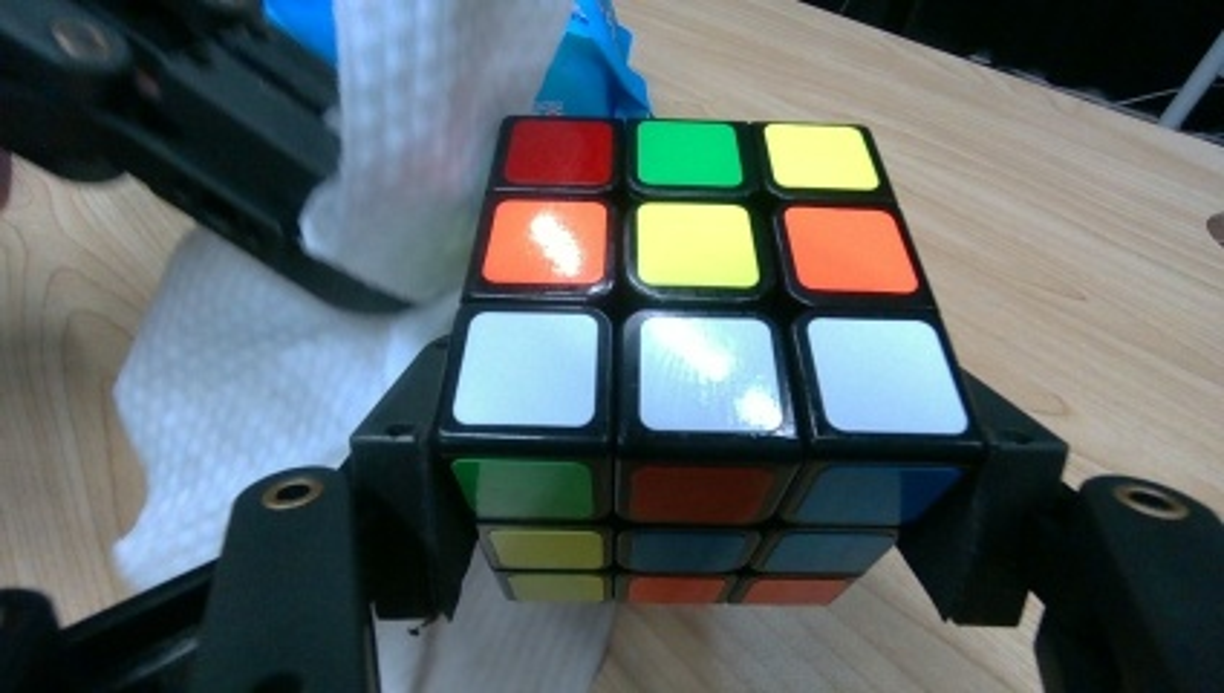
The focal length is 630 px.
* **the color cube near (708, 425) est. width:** 5.7 cm
